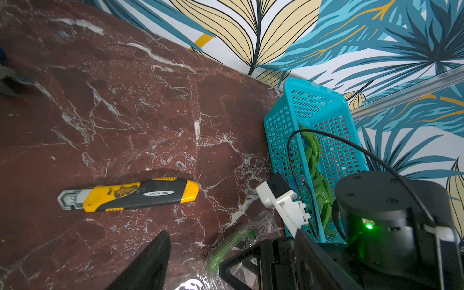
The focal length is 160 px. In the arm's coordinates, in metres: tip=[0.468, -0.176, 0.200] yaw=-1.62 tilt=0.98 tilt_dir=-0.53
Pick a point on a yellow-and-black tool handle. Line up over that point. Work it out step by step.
Yellow-and-black tool handle: pixel (165, 190)
Spot straight below the gripper: (161, 220)
Gap right in the image ≈ -0.006 m (measured in the arm's xy plane; from this camera angle, the point appears right of the landing spot)
Gap up in the image ≈ 0.037 m
Image right, in the arm's axes = (cos(yaw), sin(yaw)) = (cos(-1.62), sin(-1.62)) = (-0.049, -0.999)
Image up, in the arm's axes = (-sin(yaw), cos(yaw)) = (0.999, -0.049)
Move = gap right * image right + gap up * image up = -0.006 * (-0.049, -0.999) + 0.037 * (0.999, -0.049) = (0.037, 0.004) m
New position = tip + move = (0.468, -0.176) + (0.037, 0.004) = (0.505, -0.172) m
Length of the move = sqrt(0.037^2 + 0.004^2) = 0.037 m
Already lined up (within 0.02 m)? 0.037 >= 0.02, so no
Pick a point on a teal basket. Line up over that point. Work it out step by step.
Teal basket: pixel (310, 104)
Spot straight below the gripper: (161, 220)
Gap right in the image ≈ 0.305 m
Gap up in the image ≈ 0.246 m
Image right, in the arm's axes = (cos(yaw), sin(yaw)) = (cos(-1.62), sin(-1.62)) = (-0.049, -0.999)
Image up, in the arm's axes = (-sin(yaw), cos(yaw)) = (0.999, -0.049)
Move = gap right * image right + gap up * image up = 0.305 * (-0.049, -0.999) + 0.246 * (0.999, -0.049) = (0.231, -0.317) m
New position = tip + move = (0.468, -0.176) + (0.231, -0.317) = (0.699, -0.493) m
Length of the move = sqrt(0.231^2 + (-0.317)^2) = 0.392 m
Already lined up (within 0.02 m)? 0.392 >= 0.02, so no
